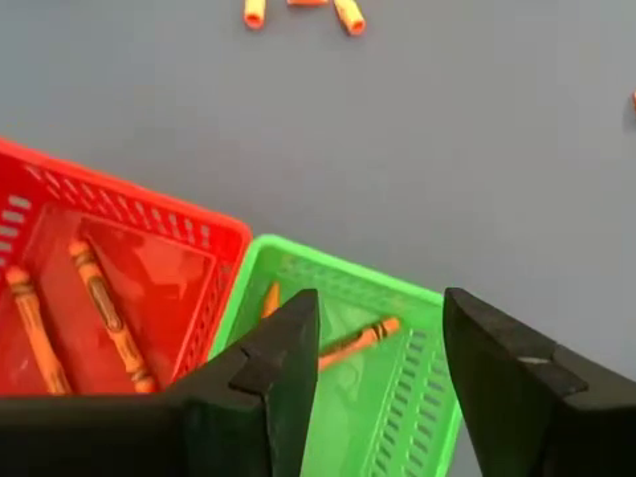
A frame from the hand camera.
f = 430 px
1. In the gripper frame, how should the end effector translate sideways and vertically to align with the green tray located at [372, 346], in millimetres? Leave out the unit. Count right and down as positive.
[5, 86]
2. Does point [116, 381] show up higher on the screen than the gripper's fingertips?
no
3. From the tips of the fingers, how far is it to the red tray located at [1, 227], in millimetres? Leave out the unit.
179
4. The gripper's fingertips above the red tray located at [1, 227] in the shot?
no
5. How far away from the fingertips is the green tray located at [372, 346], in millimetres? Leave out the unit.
137
